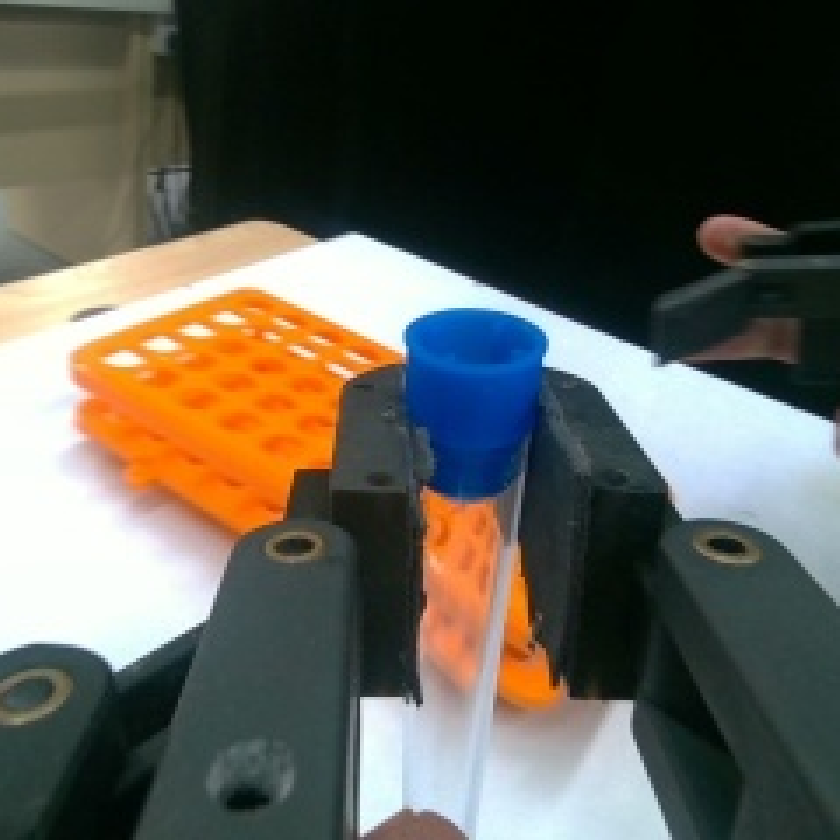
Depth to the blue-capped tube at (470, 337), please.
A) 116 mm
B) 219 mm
A)

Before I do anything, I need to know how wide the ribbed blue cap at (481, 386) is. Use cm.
1.7 cm

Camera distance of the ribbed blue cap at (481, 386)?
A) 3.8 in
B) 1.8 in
A)

